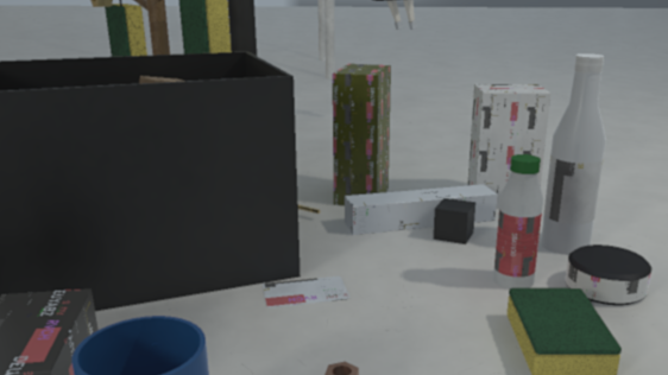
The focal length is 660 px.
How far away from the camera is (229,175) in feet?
2.19

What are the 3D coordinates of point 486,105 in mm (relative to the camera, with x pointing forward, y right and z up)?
(885, 206, 111)

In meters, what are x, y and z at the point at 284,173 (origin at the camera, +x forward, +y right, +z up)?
(0.688, -0.050, 0.014)

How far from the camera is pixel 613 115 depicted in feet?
4.94

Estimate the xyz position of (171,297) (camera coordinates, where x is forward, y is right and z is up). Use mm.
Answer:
(687, -167, -114)

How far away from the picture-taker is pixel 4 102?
584 millimetres

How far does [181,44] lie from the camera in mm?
2780

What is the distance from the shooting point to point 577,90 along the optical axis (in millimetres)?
735

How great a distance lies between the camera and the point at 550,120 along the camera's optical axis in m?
1.46

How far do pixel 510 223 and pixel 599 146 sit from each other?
0.16 m

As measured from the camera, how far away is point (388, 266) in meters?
0.75

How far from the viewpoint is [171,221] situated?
2.176 feet

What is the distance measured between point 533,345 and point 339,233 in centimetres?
35.8

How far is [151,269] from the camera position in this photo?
0.67 metres
